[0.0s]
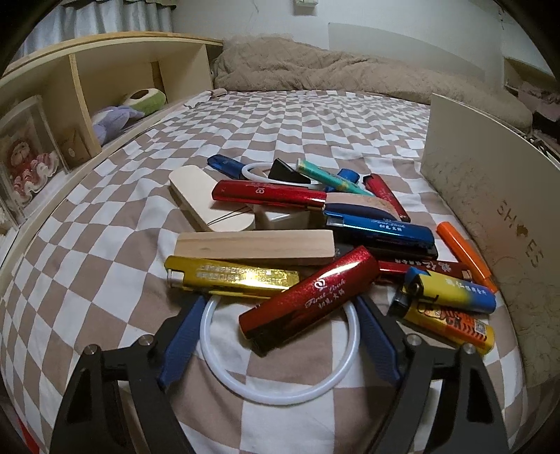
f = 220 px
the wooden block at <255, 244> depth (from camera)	12.1 cm
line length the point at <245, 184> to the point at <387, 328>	12.8 cm
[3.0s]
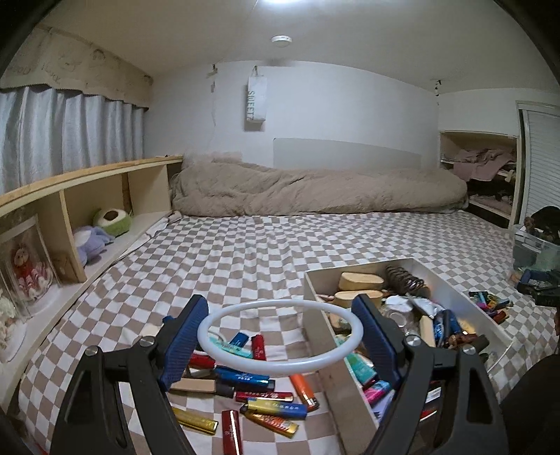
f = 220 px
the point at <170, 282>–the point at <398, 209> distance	118.5 cm
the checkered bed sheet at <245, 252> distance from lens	70.7 cm
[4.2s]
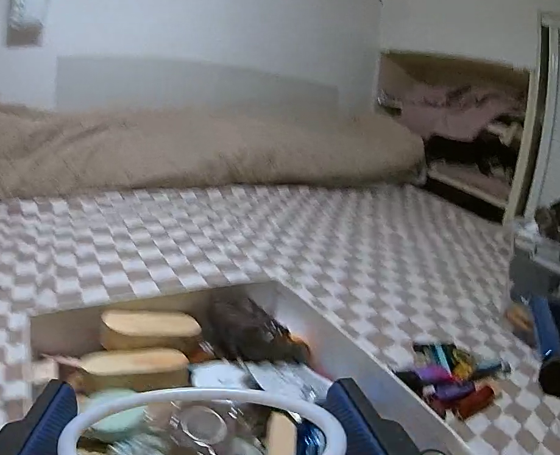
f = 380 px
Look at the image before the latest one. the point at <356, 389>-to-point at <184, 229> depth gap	67.7 cm
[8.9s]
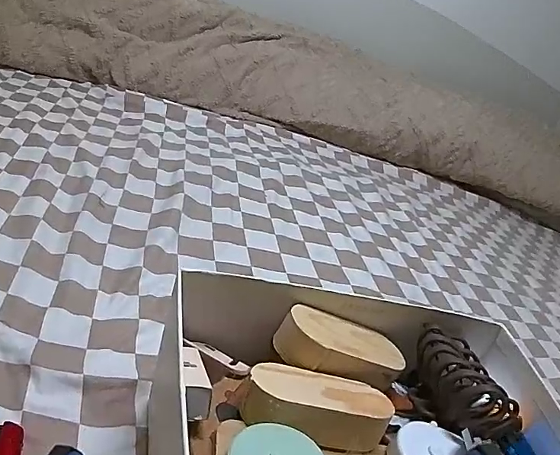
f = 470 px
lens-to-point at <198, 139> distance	76.3 cm
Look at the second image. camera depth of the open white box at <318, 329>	29.4 cm
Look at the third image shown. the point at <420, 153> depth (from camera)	144.5 cm
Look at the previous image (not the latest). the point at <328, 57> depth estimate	155.5 cm
